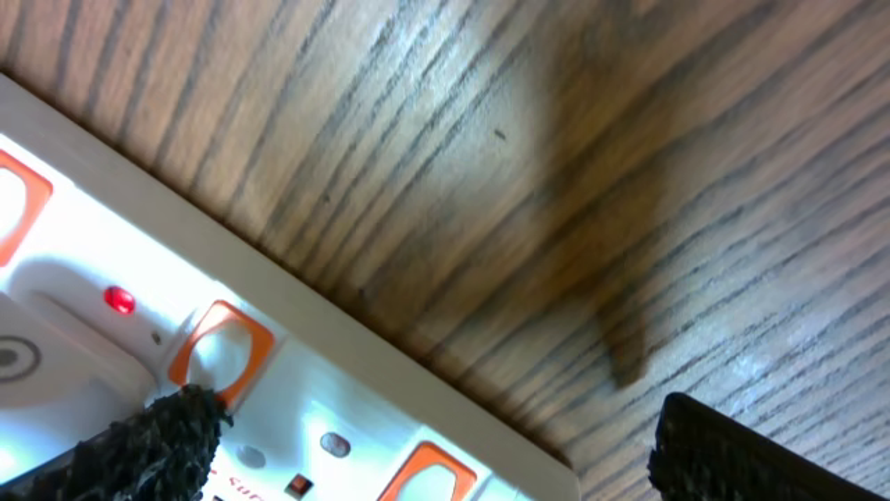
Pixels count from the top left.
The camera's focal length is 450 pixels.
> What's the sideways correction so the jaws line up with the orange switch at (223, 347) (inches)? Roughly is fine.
Best guess: 2 in to the left.
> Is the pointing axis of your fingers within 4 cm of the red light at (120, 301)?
No.
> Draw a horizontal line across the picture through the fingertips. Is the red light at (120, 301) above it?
Yes.
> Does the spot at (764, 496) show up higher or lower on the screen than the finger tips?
In the 2D image, the spot at (764, 496) appears lower than the finger tips.
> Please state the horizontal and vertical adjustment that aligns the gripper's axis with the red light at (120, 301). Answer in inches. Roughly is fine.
It's 3 in to the left and 1 in up in the gripper's frame.
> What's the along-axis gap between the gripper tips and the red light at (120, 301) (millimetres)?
Around 7 mm to go.
